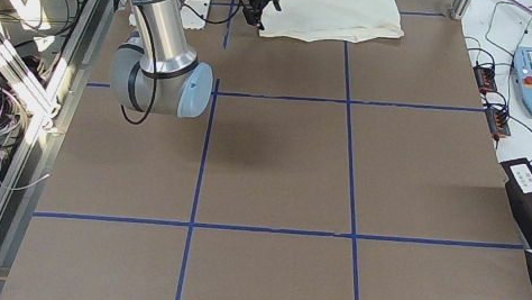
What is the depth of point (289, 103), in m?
1.229
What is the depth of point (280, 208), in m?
1.044
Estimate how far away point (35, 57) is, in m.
2.247
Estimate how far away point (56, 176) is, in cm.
109.0
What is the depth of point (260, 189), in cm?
107.2
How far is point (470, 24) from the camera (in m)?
1.574
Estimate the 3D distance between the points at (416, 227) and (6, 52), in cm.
172.8
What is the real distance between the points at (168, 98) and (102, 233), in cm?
41.3
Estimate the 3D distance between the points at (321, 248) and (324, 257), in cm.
2.2
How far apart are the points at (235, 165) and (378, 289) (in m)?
0.460
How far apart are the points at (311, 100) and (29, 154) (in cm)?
150.6
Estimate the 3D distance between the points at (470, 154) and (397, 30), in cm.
47.8
